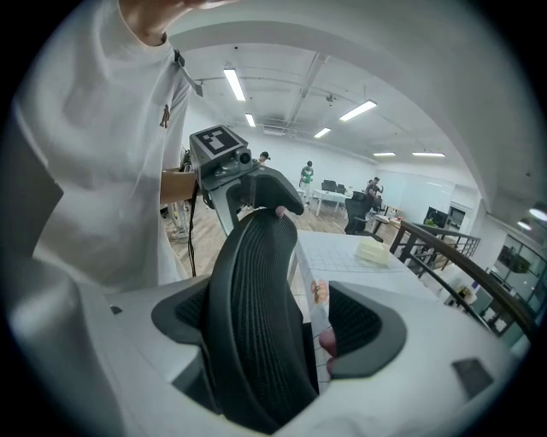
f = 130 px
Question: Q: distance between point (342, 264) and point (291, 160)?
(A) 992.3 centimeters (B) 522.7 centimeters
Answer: (B)

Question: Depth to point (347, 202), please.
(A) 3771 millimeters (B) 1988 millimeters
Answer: (B)

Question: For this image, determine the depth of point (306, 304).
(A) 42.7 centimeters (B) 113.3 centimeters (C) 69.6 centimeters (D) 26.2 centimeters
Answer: (B)

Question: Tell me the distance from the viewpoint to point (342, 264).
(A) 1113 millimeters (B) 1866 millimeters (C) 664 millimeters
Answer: (C)

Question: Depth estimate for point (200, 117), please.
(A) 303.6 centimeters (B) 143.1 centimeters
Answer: (A)

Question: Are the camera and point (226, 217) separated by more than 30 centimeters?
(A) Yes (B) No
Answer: (B)

